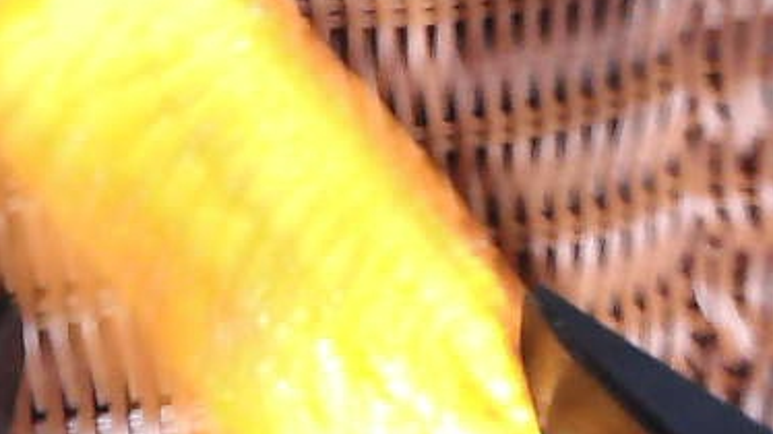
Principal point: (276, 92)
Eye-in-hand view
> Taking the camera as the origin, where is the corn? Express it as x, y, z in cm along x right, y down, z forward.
(-0.4, 2.1, 12.1)
